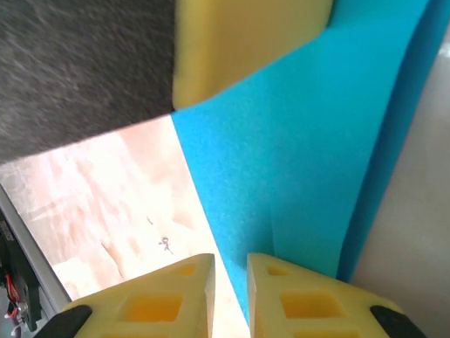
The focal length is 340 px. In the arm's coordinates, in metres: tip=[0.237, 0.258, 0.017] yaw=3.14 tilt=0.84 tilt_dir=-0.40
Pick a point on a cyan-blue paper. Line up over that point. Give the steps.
Cyan-blue paper: at (279, 148)
Going straight down, the gripper lands at: (251, 260)
Gap right in the picture ≈ 0.010 m
Gap up in the picture ≈ 0.034 m
Picture right, in the arm's axes = (cos(yaw), sin(yaw)) = (cos(3.14), sin(3.14)) = (-1.000, 0.002)
Picture up, in the arm's axes = (-sin(yaw), cos(yaw)) = (-0.002, -1.000)
Move = gap right * picture right + gap up * picture up = 0.010 * (-1.000, 0.002) + 0.034 * (-0.002, -1.000) = (-0.010, -0.034) m
Target = tip + move = (0.237, 0.258) + (-0.010, -0.034) = (0.227, 0.224) m
Distance to move = sqrt((-0.010)^2 + (-0.034)^2) = 0.035 m
Lined up before the move (within 0.02 m)? 0.035 >= 0.02, so no
